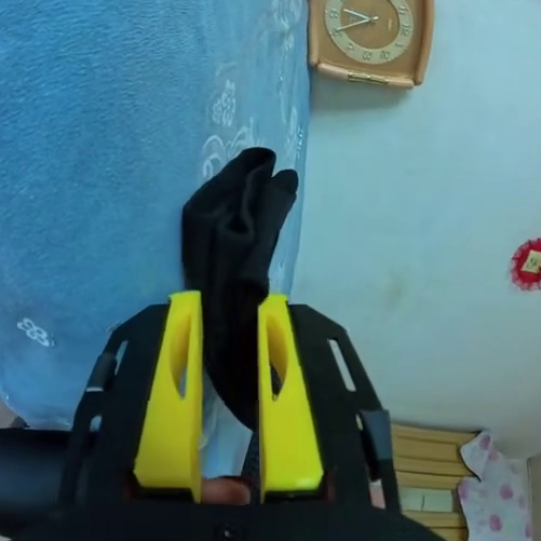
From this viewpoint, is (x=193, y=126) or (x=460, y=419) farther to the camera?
(x=460, y=419)

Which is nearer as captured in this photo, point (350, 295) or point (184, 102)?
point (184, 102)

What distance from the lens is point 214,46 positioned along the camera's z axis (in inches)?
10.11

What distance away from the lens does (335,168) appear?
1429 millimetres

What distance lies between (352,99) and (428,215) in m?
0.672

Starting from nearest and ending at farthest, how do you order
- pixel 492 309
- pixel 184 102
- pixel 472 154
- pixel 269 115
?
pixel 184 102
pixel 269 115
pixel 472 154
pixel 492 309

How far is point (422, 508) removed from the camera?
1.939 metres

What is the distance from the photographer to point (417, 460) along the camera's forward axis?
2.262 meters

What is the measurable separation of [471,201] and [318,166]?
79.4 cm

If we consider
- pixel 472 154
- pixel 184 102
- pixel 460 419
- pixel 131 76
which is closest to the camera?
pixel 131 76

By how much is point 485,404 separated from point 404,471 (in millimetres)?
929

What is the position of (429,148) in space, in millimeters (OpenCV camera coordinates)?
(739, -570, 1263)

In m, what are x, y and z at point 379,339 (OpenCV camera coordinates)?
(0.762, 0.457, 2.004)

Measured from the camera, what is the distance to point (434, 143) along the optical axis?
124.3cm

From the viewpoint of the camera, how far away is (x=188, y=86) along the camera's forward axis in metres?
0.229

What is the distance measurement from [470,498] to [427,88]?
3.063 metres

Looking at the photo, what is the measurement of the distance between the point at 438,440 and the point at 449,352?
1.148 m

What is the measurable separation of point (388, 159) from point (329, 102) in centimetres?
37.1

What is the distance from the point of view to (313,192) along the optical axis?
152.6 cm

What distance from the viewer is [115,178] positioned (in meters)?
0.170

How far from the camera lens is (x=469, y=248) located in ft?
4.877

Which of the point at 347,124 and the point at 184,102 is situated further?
the point at 347,124

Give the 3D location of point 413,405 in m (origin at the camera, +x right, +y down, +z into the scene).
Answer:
(1.292, 1.138, 2.366)
